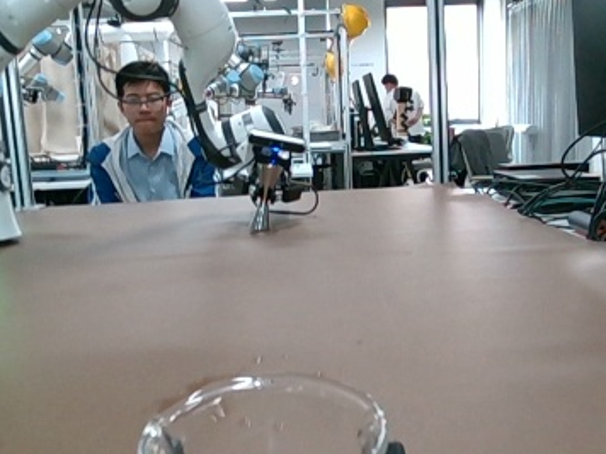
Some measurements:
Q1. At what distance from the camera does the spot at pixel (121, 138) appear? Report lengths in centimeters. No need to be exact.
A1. 236

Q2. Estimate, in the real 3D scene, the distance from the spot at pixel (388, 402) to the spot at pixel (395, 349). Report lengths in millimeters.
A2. 106

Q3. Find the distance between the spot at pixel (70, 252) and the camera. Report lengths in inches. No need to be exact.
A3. 43

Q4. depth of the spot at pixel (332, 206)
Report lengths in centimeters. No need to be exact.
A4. 151

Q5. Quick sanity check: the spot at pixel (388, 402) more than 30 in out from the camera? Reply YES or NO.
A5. NO

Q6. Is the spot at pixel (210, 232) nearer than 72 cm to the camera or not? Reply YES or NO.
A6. NO

